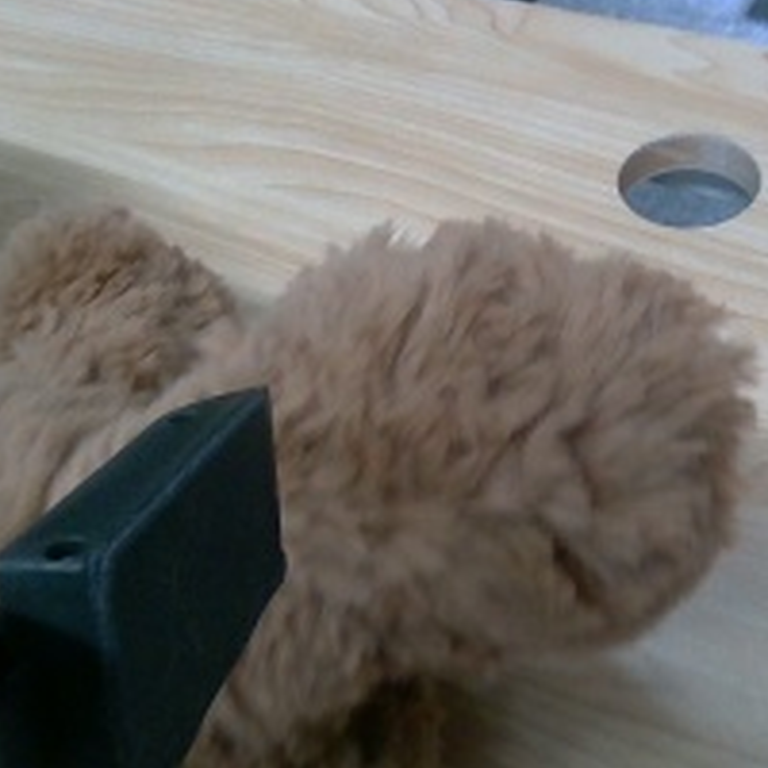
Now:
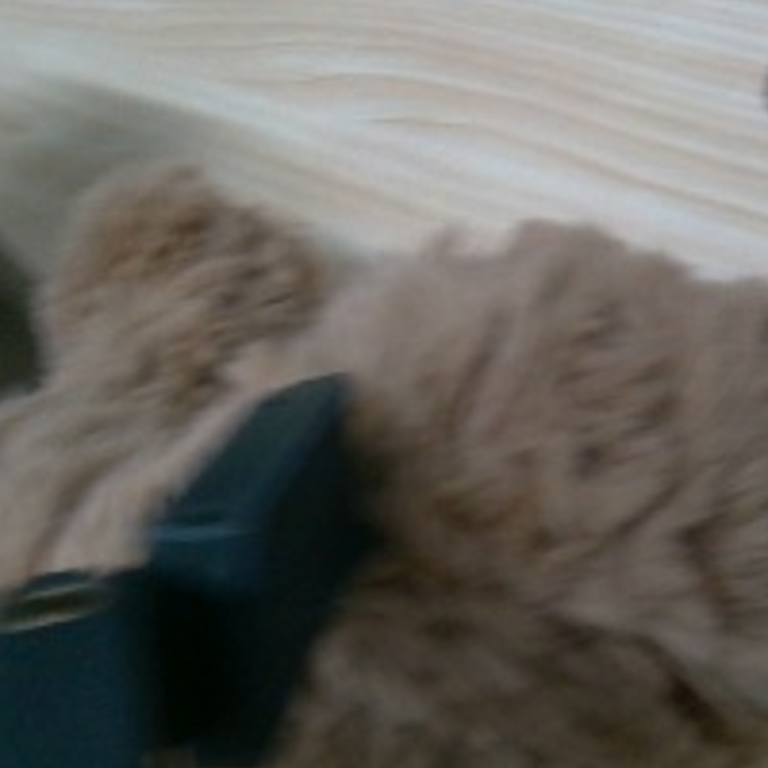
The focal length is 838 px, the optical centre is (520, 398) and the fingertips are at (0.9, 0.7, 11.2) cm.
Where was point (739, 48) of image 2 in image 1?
[592, 147]
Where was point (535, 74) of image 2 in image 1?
[421, 156]
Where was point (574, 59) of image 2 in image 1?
[454, 146]
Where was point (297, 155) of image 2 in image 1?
[200, 212]
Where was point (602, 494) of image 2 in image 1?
[501, 411]
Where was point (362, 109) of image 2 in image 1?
[262, 175]
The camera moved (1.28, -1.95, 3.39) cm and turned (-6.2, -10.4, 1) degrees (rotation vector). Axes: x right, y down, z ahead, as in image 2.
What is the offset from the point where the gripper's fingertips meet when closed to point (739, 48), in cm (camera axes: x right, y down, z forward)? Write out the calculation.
In image 1: (592, 147)
Lens distortion: small, but the parallax is too slight for a reliable depth
Estimated depth ≈ 26.1 cm
Right of the camera = (x - centre x) · depth / focal length = (739 - 520) · 26.1 / 838 = 6.8 cm
Down from the camera = (y - centre y) · depth / focal length = (48 - 398) · 26.1 / 838 = -10.9 cm
From the fingertips = (right, down, depth) - fingertips = (6.8, -10.9, 26.1) - (0.9, 0.7, 11.2) = (5.9, -11.6, 14.9) cm
Between the fingers? no
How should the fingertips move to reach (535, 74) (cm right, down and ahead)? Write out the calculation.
In image 1: (421, 156)
Lens distortion: small
With the camera's turn undone = (421, 156) rotated by (6.2, 10.4, -1) degrees = (568, 56)
Shift in x = 568 - 535 = 33 px
Pixels from centre = 568 - 520 = 48 px
Depth = (focal length · move right - pixels from centre · move ahead) / shift = (838 · 1.28 - 48 · 3.39) / 33 = (1072.64 - 162.72) / 33 = 909.92 / 33 = 27.6 cm
Right of the camera = (x - centre x) · depth / focal length = (535 - 520) · 27.6 / 838 = 0.5 cm
Down from the camera = (y - centre y) · depth / focal length = (74 - 398) · 27.6 / 838 = -10.7 cm
From the fingertips = (right, down, depth) - fingertips = (0.5, -10.7, 27.6) - (0.9, 0.7, 11.2) = (-0.4, -11.4, 16.4) cm
Between the fingers? no
